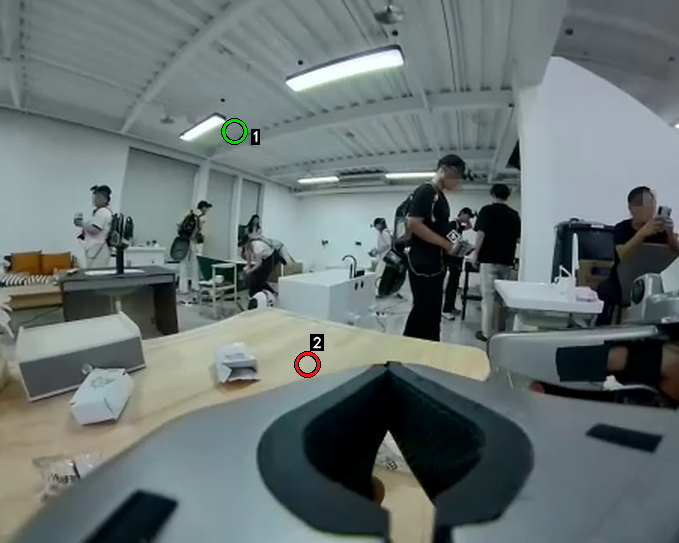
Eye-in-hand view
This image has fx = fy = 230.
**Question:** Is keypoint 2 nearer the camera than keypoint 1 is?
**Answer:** Yes

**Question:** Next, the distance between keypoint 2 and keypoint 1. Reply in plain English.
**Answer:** The direct distance between keypoint 2 and keypoint 1 works out to 4.45 m.

